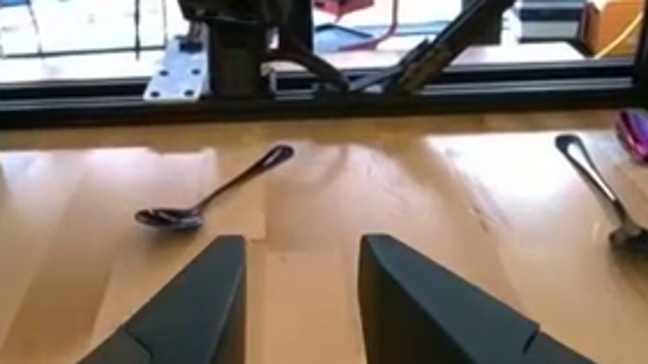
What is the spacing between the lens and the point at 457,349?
0.074 meters

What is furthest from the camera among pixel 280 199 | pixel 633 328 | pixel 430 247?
pixel 280 199

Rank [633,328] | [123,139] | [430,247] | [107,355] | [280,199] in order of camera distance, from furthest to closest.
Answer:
[123,139] > [280,199] > [430,247] > [633,328] > [107,355]

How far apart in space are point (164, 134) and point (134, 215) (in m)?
0.153

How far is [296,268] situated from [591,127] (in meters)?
0.309

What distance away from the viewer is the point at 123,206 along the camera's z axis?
51.9cm

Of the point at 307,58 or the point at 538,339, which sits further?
the point at 307,58

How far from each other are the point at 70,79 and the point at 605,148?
0.465m

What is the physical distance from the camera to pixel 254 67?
640 millimetres

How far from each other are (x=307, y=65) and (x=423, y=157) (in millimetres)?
143

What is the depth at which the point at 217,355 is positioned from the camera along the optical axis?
7.0 cm

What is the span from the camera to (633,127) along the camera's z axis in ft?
1.978

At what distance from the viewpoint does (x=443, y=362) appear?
0.253ft

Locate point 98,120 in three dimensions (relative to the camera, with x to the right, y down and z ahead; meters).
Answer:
(-0.199, -0.053, 0.635)

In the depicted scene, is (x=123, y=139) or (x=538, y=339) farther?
(x=123, y=139)

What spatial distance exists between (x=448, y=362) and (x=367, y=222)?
0.430 meters

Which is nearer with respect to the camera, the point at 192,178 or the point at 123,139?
the point at 192,178

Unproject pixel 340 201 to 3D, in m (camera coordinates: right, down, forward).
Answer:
(0.009, 0.013, 0.527)

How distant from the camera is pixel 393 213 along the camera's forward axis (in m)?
0.515

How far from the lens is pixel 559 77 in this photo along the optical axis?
2.279ft

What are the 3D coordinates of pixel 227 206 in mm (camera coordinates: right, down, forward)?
(-69, 17, 522)

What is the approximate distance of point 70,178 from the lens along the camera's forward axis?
0.553 meters

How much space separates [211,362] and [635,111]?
62.4 centimetres
